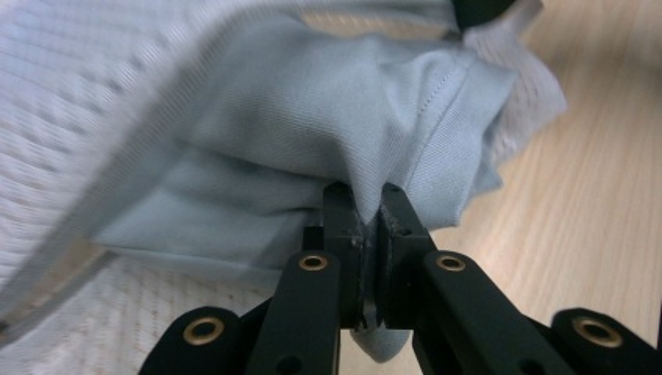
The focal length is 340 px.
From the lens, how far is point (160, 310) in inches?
5.21

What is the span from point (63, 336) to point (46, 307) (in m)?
0.01

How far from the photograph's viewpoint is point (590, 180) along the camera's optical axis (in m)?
0.18

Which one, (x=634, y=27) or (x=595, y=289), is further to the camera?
(x=634, y=27)

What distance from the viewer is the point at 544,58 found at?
220 millimetres

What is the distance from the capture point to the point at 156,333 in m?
0.13

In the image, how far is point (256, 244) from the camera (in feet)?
0.36

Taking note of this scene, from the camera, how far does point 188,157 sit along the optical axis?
112 mm

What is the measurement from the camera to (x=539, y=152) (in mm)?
187

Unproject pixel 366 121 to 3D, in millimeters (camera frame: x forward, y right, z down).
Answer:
(91, 9, -18)

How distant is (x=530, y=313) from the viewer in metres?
0.15

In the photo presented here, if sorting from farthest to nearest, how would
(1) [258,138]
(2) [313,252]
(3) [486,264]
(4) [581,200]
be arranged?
(4) [581,200]
(3) [486,264]
(1) [258,138]
(2) [313,252]

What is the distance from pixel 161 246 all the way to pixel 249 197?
3.6 cm

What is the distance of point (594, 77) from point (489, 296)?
23.1 cm

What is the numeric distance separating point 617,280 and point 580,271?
1.8cm

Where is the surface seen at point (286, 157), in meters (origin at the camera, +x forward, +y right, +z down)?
(0.097, -0.013, -0.009)

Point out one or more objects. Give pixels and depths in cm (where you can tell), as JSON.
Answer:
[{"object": "mesh", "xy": [71, 117]}, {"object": "blue-grey cloth", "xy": [313, 124], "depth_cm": 8.9}]
